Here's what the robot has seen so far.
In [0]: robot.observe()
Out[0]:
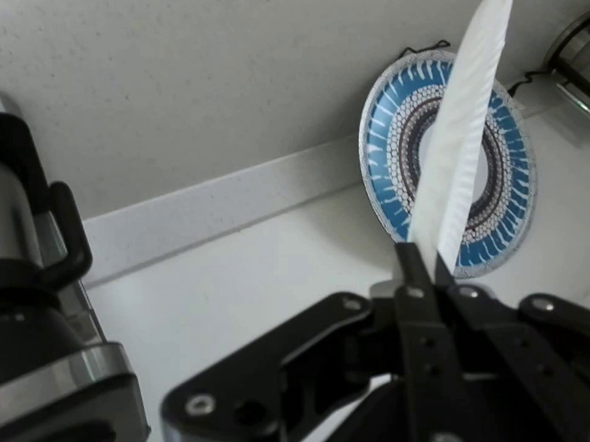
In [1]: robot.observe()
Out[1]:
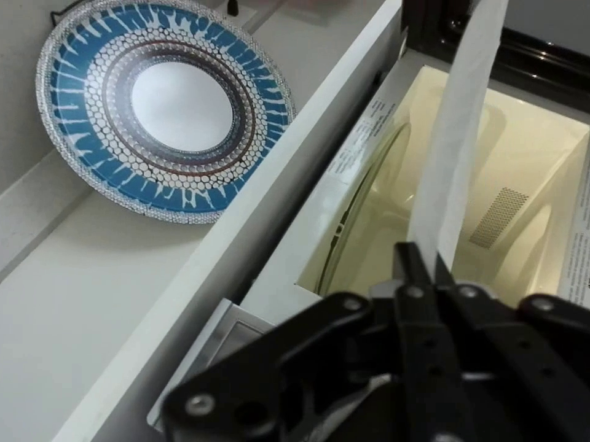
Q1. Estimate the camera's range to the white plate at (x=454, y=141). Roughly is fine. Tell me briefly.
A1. 16 cm from the camera.

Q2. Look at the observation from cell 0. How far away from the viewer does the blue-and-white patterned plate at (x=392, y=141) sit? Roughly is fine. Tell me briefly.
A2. It's about 76 cm away.

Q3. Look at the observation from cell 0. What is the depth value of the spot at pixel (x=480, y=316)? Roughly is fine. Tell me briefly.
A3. Roughly 11 cm from the viewpoint.

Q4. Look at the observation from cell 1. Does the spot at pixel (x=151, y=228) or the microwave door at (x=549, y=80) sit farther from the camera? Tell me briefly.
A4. The spot at pixel (x=151, y=228), I'd say.

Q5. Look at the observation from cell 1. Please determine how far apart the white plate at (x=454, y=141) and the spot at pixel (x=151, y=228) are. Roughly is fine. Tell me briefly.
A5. Just about 67 cm.

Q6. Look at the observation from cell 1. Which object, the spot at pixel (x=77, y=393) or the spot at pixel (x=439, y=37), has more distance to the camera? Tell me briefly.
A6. I think the spot at pixel (x=77, y=393).

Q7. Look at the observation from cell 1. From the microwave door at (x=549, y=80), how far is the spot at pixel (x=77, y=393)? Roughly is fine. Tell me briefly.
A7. About 69 cm apart.

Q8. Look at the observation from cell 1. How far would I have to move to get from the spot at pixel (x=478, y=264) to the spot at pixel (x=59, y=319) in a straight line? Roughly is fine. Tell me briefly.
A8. Somewhere around 63 cm.

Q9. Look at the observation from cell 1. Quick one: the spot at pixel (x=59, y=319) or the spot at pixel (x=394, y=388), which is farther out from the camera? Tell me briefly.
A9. That would be the spot at pixel (x=59, y=319).

